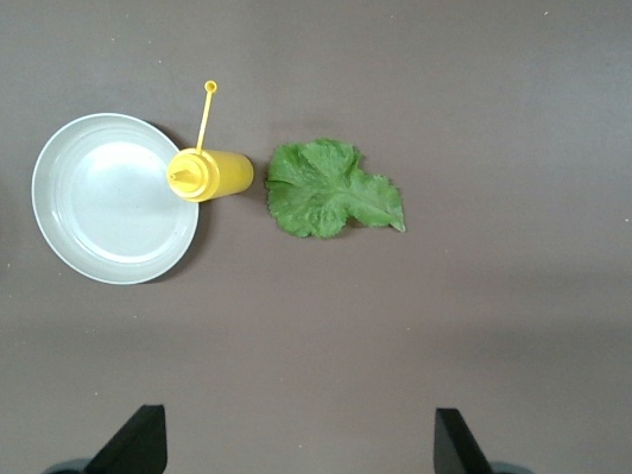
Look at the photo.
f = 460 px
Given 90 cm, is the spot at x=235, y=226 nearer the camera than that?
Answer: Yes.
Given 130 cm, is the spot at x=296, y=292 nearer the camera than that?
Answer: Yes.
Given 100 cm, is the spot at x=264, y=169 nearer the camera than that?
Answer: Yes.
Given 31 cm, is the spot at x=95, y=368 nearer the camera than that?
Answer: No.
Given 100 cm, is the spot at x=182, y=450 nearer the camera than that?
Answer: Yes.
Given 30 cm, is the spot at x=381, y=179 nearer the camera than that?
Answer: No.
